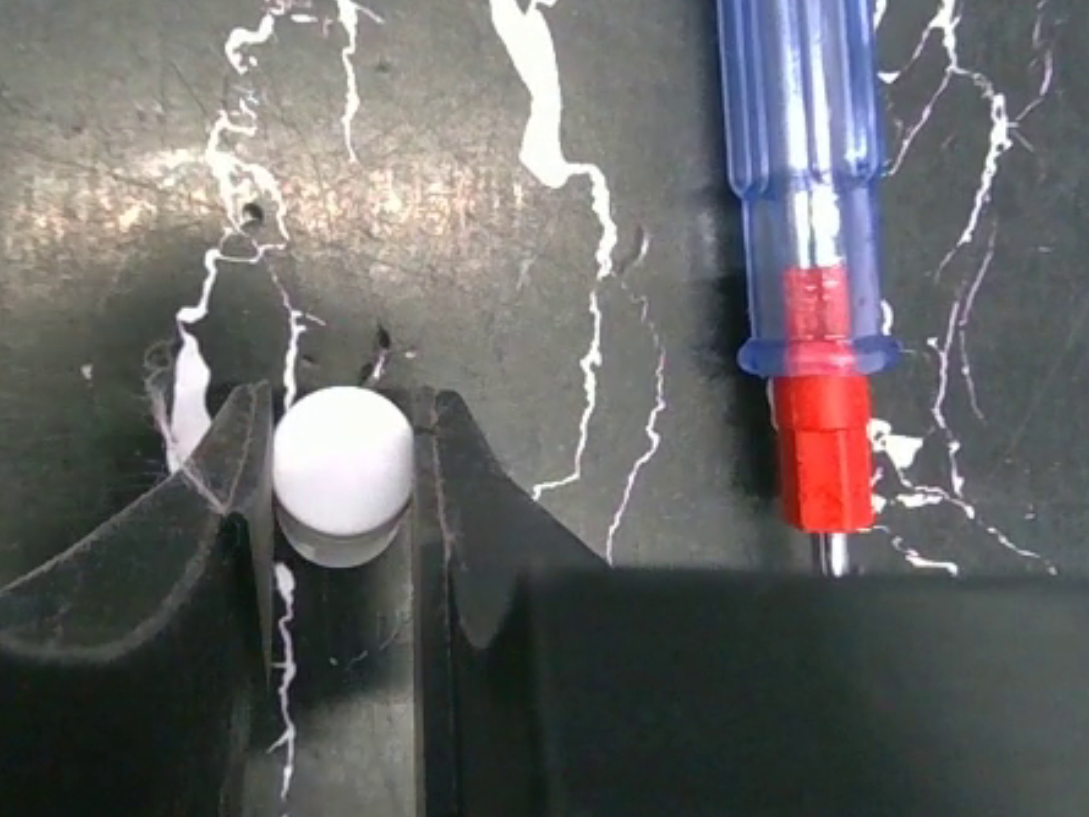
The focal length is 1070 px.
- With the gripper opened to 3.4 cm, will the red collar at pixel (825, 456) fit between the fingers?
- Yep
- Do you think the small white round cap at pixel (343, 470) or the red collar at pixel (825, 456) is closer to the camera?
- The small white round cap
